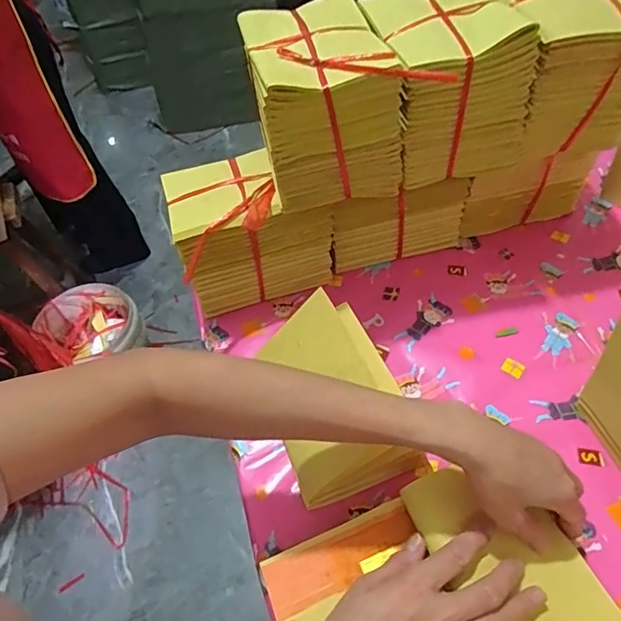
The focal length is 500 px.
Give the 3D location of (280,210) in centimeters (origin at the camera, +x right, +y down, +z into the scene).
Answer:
(-3.0, -10.2, 50.6)

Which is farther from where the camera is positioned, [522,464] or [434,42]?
[434,42]

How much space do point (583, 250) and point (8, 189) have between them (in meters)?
1.241

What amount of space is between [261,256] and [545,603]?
0.389 metres

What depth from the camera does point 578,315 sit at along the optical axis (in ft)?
1.814

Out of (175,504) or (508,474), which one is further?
(175,504)

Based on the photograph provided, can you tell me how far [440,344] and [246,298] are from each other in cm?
22.6

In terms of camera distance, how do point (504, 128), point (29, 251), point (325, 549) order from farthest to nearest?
point (29, 251)
point (504, 128)
point (325, 549)

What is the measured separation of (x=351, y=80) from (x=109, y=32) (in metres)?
2.203

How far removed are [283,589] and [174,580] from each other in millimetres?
844

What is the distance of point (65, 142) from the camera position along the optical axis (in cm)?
131.3

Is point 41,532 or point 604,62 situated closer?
point 604,62

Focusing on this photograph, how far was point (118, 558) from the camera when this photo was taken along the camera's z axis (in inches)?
44.78

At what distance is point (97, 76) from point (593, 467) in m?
2.601

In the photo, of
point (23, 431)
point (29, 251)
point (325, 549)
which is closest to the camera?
point (23, 431)

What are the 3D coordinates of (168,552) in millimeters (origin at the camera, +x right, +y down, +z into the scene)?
(-319, 544, 1141)

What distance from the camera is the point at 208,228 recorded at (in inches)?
19.37

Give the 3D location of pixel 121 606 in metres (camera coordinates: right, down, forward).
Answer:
(-0.401, 0.627, 1.080)

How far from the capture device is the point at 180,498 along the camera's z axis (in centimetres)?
119.9

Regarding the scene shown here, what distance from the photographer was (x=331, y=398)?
0.346 meters

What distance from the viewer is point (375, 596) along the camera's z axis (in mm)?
352

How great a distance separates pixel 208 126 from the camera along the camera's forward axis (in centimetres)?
209.2

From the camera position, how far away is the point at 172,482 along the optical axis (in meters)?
1.214
